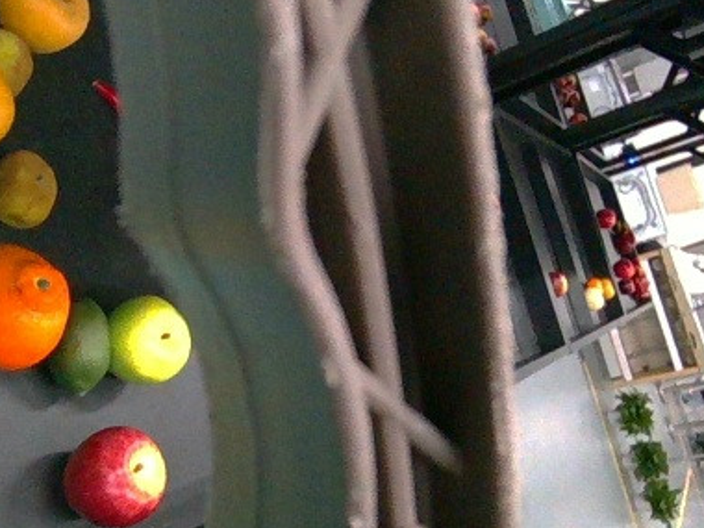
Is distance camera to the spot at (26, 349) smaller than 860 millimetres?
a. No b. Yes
b.
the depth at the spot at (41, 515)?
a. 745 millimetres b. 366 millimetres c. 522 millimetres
c.
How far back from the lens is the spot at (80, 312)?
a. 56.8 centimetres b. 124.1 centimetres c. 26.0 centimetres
a.
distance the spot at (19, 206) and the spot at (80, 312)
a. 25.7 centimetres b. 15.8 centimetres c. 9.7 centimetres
c.
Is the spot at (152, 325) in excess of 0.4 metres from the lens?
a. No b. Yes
b.
